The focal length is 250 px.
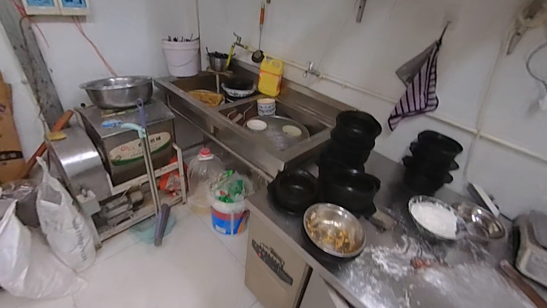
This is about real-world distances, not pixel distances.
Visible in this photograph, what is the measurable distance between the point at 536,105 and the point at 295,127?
3.220ft

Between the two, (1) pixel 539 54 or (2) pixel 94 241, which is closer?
(1) pixel 539 54

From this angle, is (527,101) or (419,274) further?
(527,101)

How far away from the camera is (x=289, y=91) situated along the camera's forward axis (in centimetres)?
162.2

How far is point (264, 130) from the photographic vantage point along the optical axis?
56.24 inches

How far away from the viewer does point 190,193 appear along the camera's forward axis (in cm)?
184.1

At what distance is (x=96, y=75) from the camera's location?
1561 mm

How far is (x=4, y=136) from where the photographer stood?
4.346 feet

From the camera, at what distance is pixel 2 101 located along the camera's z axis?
4.192 ft

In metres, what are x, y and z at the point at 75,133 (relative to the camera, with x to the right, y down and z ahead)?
(-1.040, -0.108, 1.329)

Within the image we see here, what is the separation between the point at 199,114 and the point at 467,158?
1.400 m

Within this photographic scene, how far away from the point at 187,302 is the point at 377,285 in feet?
3.440

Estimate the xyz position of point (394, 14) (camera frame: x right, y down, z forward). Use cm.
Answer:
(52.5, -60.3, 109.3)

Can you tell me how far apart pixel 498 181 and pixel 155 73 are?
202.7 centimetres

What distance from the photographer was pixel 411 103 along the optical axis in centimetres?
111.2

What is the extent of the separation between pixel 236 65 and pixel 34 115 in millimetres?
1231

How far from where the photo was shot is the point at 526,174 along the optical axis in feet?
3.192

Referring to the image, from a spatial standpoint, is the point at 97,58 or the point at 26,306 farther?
the point at 97,58

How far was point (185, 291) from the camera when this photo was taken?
1.388 metres

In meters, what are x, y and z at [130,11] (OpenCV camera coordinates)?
(-0.878, -0.874, 1.551)

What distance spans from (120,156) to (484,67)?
1.733 meters

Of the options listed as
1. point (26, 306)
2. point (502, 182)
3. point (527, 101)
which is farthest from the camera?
point (26, 306)

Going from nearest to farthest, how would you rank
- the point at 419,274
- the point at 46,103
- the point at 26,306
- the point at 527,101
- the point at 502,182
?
the point at 419,274
the point at 527,101
the point at 502,182
the point at 26,306
the point at 46,103
